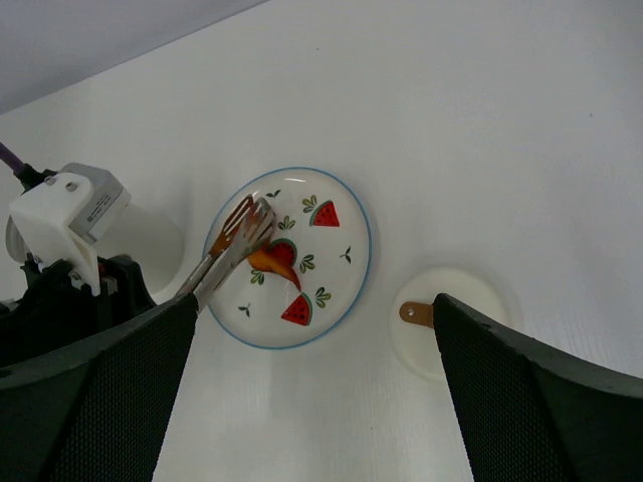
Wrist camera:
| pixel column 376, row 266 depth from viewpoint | 41 centimetres |
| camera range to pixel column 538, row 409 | 8 centimetres |
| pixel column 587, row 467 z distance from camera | 7 centimetres |
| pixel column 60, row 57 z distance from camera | 67 centimetres |
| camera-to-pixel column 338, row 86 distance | 49 centimetres |
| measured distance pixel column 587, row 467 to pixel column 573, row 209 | 35 centimetres |
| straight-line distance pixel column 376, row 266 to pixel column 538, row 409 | 33 centimetres |
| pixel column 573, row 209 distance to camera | 35 centimetres |
